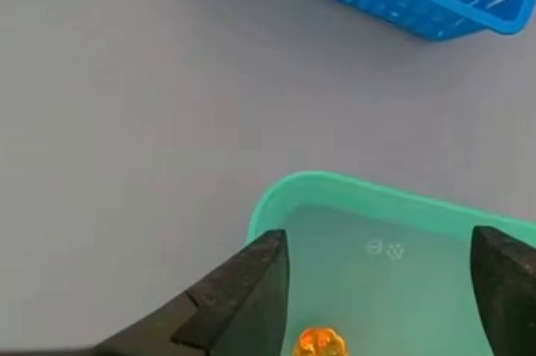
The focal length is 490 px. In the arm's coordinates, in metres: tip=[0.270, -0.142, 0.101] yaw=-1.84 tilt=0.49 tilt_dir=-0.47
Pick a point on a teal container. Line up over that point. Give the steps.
Teal container: pixel (379, 238)
Where the gripper would land: (331, 249)
Gap right in the image ≈ 0.021 m
Gap up in the image ≈ 0.005 m
Image right, in the arm's axes = (cos(yaw), sin(yaw)) = (cos(-1.84), sin(-1.84)) = (-0.266, -0.964)
Image up, in the arm's axes = (-sin(yaw), cos(yaw)) = (0.964, -0.266)
Move = gap right × image right + gap up × image up = 0.021 × (-0.266, -0.964) + 0.005 × (0.964, -0.266) = (-0.001, -0.022) m
Target = tip + move = (0.270, -0.142) + (-0.001, -0.022) = (0.269, -0.164) m
Distance to move = √((-0.001)² + (-0.022)²) = 0.022 m
Lined up to begin with (within 0.02 m)? 0.022 ≥ 0.02, so no
